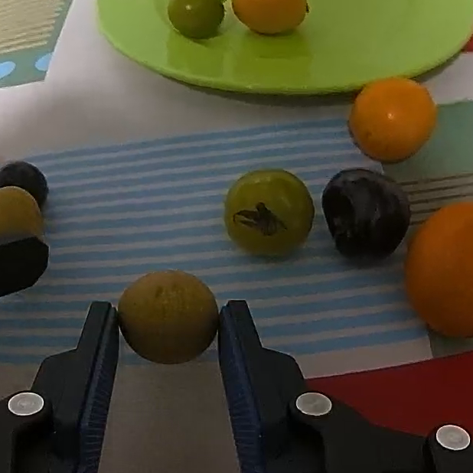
1. If the two objects switched spots, which would shift left in the camera's view, the orange fruit located at [468, 257] or the green tomato-like fruit located at [269, 205]?
the orange fruit
2. Would the orange fruit located at [468, 257] mostly fit inside a crop of the image's left half?
no
3. Which side of the green plate located at [392, 5] do I nudge, right or left, so it ends up farther from the middle of the image?
left
